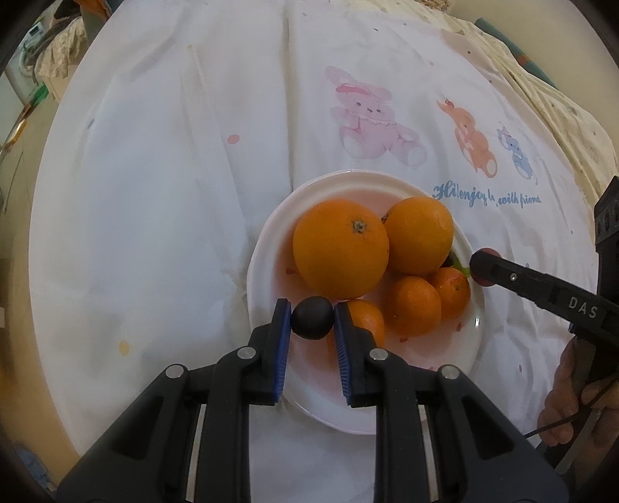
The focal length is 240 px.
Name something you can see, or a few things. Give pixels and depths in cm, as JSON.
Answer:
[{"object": "white plate", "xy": [354, 418], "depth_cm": 12.0}, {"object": "small dark round fruit", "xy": [312, 318], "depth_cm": 11.3}]

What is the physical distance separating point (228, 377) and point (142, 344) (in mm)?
89

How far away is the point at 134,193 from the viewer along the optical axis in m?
0.133

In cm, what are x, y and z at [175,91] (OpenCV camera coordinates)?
(-13.3, -15.5, 16.9)

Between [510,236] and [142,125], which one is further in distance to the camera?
[510,236]

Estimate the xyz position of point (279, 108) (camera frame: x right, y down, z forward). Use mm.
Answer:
(-29, -131, 196)

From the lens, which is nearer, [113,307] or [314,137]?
[113,307]

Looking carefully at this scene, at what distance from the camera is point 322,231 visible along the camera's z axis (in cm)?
12.9

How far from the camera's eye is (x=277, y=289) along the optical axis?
146mm

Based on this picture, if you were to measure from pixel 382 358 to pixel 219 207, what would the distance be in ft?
0.443

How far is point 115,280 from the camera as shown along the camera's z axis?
0.371ft

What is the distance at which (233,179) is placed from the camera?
0.535 ft

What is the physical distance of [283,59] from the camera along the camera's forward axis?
220mm

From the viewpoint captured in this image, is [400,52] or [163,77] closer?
[163,77]

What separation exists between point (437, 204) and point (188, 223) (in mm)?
172

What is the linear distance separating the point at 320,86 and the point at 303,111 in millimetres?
55

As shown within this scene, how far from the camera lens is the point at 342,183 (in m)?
0.175

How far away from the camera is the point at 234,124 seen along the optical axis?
177 millimetres
